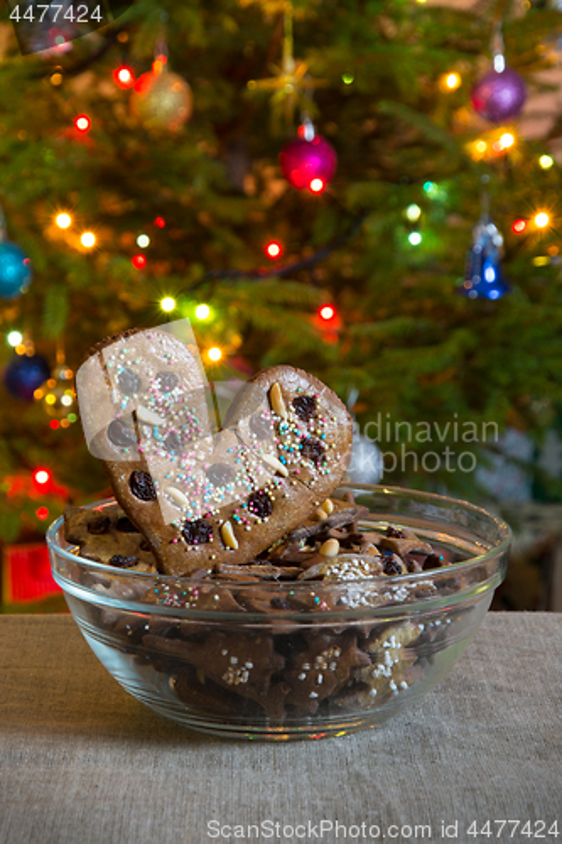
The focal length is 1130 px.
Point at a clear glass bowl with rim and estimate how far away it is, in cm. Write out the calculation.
Pixel: (294, 627)
Opposite edges: (98, 657), (490, 600)
Apparent size = sqrt((490 - 98)^2 + (657 - 600)^2) = 396 px
Actual size: about 18.7 cm
Depth = focal length * actual size / apparent size = 1130 * 18.7 / 396 = 53.4 cm
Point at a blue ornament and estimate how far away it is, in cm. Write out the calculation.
Pixel: (485, 264)
Opposite edges: (483, 297), (486, 216)
Apparent size = sqrt((486 - 483)^2 + (297 - 216)^2) = 81 px
Actual size: about 7.3 cm
Depth = focal length * actual size / apparent size = 1130 * 7.3 / 81 = 101.8 cm
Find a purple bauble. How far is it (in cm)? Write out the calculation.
Pixel: (500, 95)
Opposite edges: (478, 112), (522, 76)
Apparent size = sqrt((522 - 478)^2 + (112 - 76)^2) = 57 px
Actual size: about 5.0 cm
Depth = focal length * actual size / apparent size = 1130 * 5.0 / 57 = 99.1 cm
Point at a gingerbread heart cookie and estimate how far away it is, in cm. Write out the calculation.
Pixel: (205, 465)
Opposite edges: (80, 397), (326, 495)
Apparent size = sqrt((326 - 80)^2 + (495 - 397)^2) = 265 px
Actual size: about 13.8 cm
Depth = focal length * actual size / apparent size = 1130 * 13.8 / 265 = 58.8 cm
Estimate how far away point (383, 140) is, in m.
1.32
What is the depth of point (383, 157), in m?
1.32
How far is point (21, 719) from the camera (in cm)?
56.6
